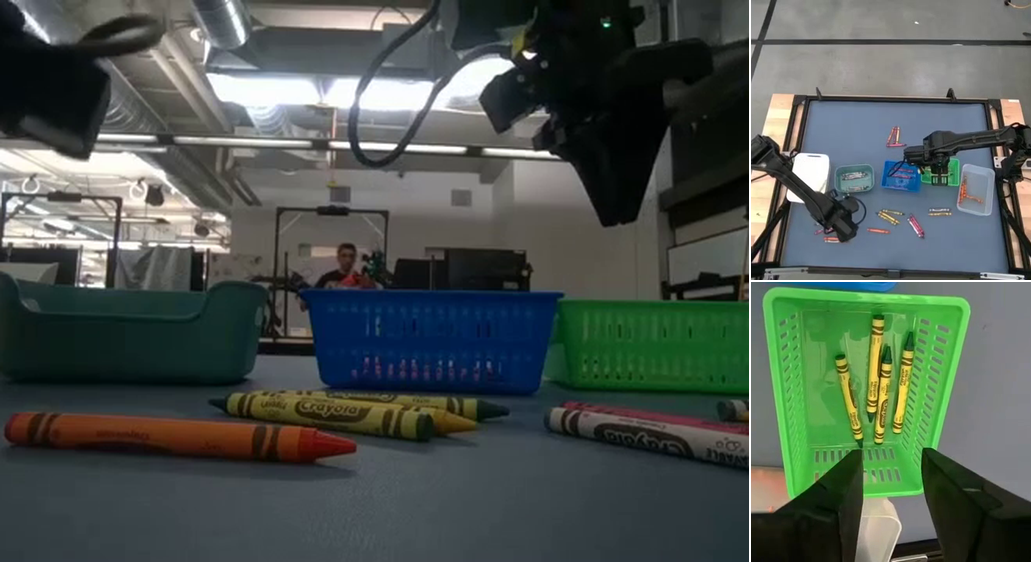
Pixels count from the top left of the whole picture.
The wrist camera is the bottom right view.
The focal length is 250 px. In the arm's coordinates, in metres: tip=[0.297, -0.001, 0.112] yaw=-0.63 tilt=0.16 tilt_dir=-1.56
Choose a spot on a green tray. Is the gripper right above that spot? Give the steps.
Green tray: at (864, 391)
Going straight down, the gripper lands at: (866, 379)
Offset right in the image ≈ -0.001 m
Offset up in the image ≈ -0.012 m
Image right, in the arm's axes = (cos(yaw), sin(yaw)) = (cos(-0.63), sin(-0.63)) = (0.808, -0.589)
Image up, in the arm's axes = (-sin(yaw), cos(yaw)) = (0.589, 0.808)
Move = offset right × image right + offset up × image up = -0.001 × (0.808, -0.589) + (-0.012) × (0.589, 0.808) = (-0.008, -0.009) m
Goal = tip + move = (0.297, -0.001) + (-0.008, -0.009) = (0.289, -0.010) m
Distance to move = √((-0.008)² + (-0.009)²) = 0.012 m
Lined up (within 0.02 m)? 0.012 < 0.02, so yes
